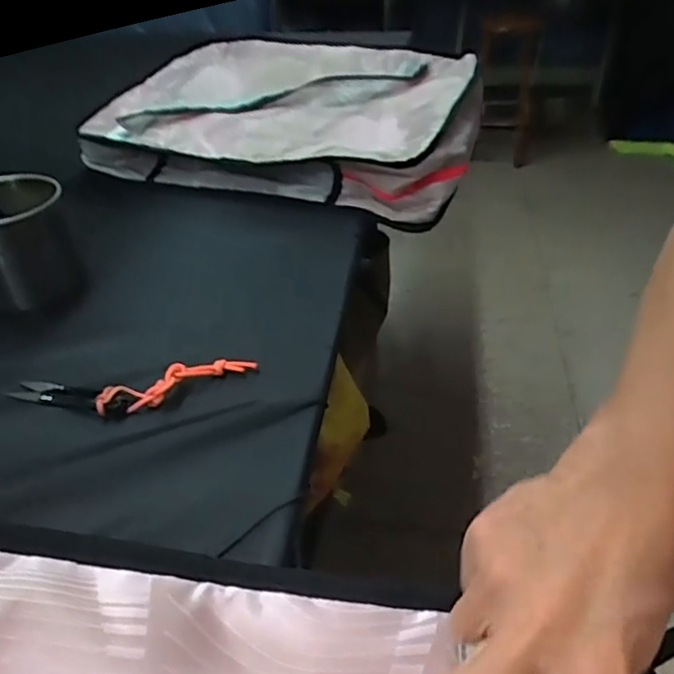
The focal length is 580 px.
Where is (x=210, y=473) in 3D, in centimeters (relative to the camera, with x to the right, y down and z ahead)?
(-8.6, 9.2, 39.4)

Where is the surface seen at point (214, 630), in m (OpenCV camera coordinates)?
(-0.055, 0.132, 0.261)

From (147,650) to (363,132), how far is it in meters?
0.696

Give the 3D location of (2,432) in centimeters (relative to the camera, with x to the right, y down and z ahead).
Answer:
(-23.8, 6.8, 41.5)

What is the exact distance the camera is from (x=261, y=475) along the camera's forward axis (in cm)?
38.8

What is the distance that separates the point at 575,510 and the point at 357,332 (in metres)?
0.934

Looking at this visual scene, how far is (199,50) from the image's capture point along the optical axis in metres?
0.922

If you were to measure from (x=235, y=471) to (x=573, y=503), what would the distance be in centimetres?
22.7

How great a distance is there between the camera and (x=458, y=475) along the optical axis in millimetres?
1300

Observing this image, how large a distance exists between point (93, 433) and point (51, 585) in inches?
6.96

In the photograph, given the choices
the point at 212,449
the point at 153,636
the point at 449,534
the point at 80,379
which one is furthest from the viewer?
the point at 449,534

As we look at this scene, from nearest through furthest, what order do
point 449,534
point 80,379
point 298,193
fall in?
point 80,379 < point 298,193 < point 449,534

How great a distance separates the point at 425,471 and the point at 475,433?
0.616ft

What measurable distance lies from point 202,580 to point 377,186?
50.3 cm

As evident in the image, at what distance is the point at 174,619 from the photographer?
25.4cm

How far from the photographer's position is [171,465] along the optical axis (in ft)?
1.309

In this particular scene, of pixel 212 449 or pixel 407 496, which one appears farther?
pixel 407 496

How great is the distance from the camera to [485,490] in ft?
4.227

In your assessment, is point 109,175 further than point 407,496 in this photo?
No

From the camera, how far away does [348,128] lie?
78.9cm

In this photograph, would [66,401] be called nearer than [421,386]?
Yes

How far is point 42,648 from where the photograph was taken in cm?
23.5

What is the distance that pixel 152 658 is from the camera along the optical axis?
242mm
